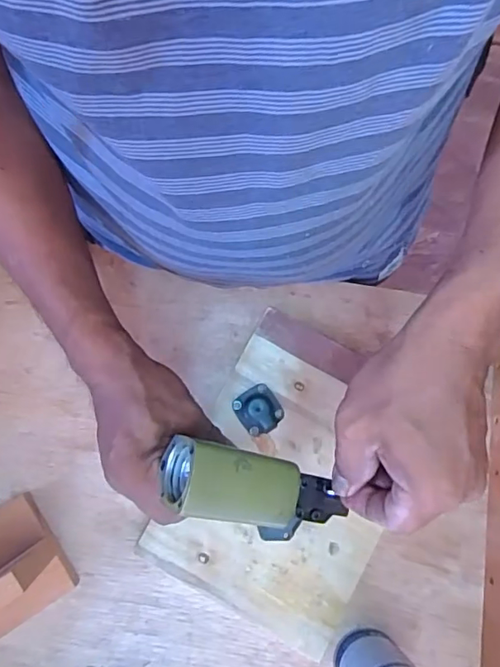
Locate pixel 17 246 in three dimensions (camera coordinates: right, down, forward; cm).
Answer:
(-15.9, -5.9, 34.2)

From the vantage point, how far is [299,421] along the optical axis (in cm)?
53.8

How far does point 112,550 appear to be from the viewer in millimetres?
505

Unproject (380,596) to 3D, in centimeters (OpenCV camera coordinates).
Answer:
(12.8, 26.1, 52.9)

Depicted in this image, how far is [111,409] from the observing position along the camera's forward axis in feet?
1.156

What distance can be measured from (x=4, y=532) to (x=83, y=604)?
105mm

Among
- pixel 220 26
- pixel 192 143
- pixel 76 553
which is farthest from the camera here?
pixel 76 553

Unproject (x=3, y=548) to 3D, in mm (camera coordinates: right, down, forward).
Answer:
(-232, 202, 469)

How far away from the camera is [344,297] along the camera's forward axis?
57.9 cm

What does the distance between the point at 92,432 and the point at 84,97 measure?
37.7cm

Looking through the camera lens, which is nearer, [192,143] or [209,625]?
[192,143]

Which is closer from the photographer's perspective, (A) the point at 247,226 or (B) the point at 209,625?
(A) the point at 247,226

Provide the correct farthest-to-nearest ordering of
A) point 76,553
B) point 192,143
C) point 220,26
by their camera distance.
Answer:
point 76,553 > point 192,143 > point 220,26

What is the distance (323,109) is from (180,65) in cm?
6.4

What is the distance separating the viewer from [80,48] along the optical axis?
0.667 ft

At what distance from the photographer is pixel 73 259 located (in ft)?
1.188

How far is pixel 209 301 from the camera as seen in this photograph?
1.838ft

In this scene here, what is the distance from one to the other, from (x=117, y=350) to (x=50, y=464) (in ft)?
0.759

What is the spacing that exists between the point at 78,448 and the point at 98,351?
0.672 ft

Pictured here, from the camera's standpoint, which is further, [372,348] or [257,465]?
[372,348]

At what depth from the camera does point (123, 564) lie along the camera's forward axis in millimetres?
505

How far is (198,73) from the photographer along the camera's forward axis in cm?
21.9

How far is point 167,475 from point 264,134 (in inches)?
8.38
